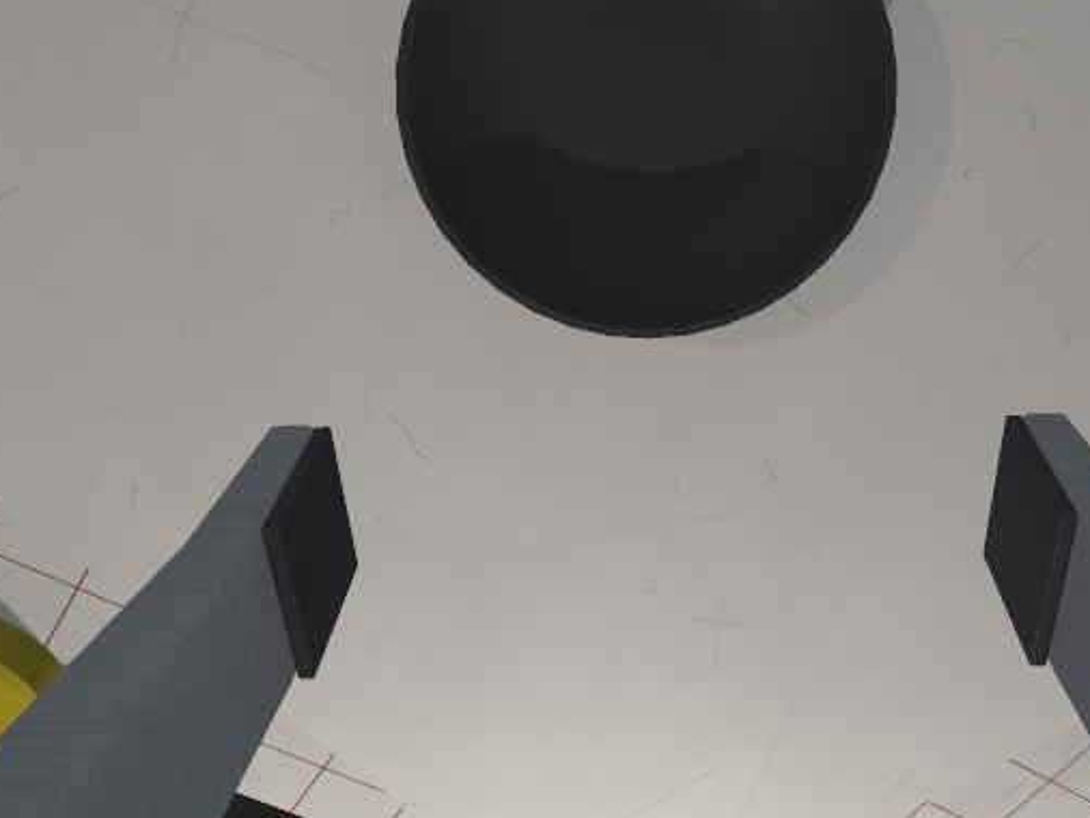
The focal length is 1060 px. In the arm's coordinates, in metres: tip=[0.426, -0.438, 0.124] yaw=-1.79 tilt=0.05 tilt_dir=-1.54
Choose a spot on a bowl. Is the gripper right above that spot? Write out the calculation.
Bowl: at (647, 93)
Going straight down, the gripper lands at: (635, 131)
Error right in the image ≈ 0.004 m
Error up in the image ≈ 0.011 m
Image right, in the arm's axes = (cos(yaw), sin(yaw)) = (cos(-1.79), sin(-1.79)) = (-0.217, -0.976)
Image up, in the arm's axes = (-sin(yaw), cos(yaw)) = (0.976, -0.217)
Move = error right * image right + error up * image up = 0.004 * (-0.217, -0.976) + 0.011 * (0.976, -0.217) = (0.010, -0.006) m
New position = tip + move = (0.426, -0.438) + (0.010, -0.006) = (0.436, -0.444) m
Distance to move = sqrt(0.010^2 + (-0.006)^2) = 0.012 m
Lined up (within 0.02 m)? 0.012 < 0.02, so yes
